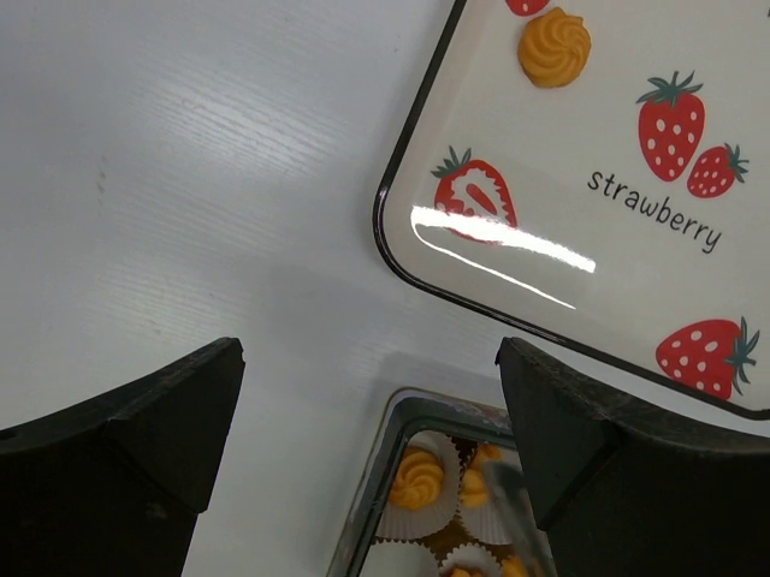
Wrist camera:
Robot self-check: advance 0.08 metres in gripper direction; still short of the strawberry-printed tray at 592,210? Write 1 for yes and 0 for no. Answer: 1
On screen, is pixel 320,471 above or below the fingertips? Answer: Below.
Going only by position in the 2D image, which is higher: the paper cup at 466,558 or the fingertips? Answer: The fingertips.
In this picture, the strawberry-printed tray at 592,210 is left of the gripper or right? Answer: Right.
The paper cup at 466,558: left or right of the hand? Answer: Right.
